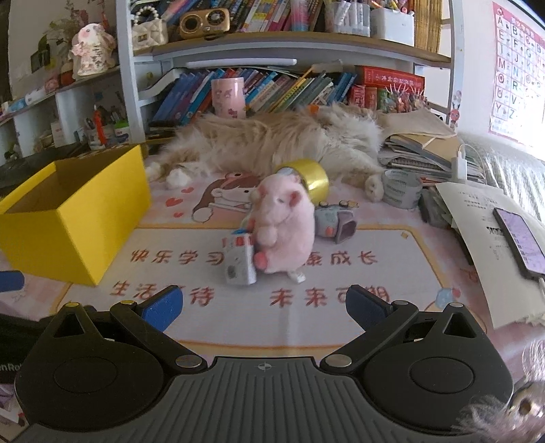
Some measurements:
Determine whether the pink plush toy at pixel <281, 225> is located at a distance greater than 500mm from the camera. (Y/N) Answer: N
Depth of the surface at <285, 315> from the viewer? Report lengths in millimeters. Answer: About 246mm.
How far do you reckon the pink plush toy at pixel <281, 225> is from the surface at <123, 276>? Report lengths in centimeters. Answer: 21.2cm or so.
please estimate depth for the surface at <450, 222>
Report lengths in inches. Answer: 13.3in from the camera.
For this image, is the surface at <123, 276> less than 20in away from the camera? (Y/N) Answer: Y
